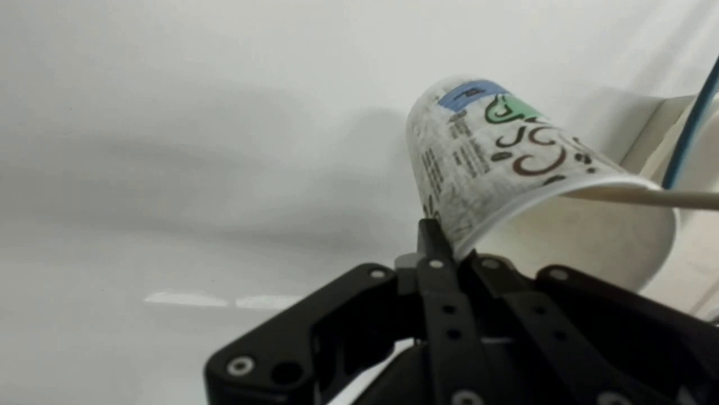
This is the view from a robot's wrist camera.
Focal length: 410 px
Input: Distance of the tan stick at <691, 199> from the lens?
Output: about 13.2 centimetres
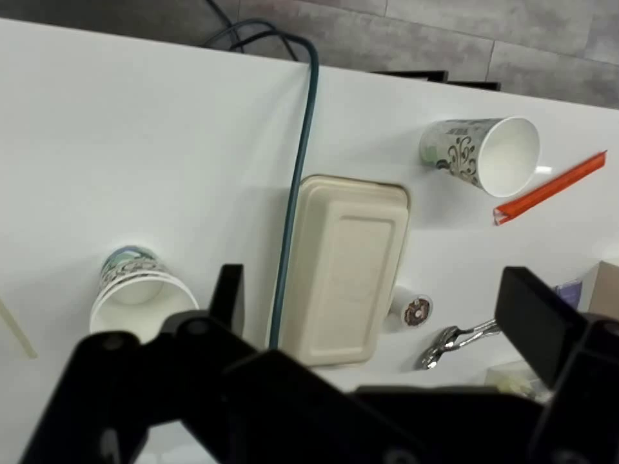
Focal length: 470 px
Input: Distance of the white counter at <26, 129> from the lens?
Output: about 40.4 centimetres
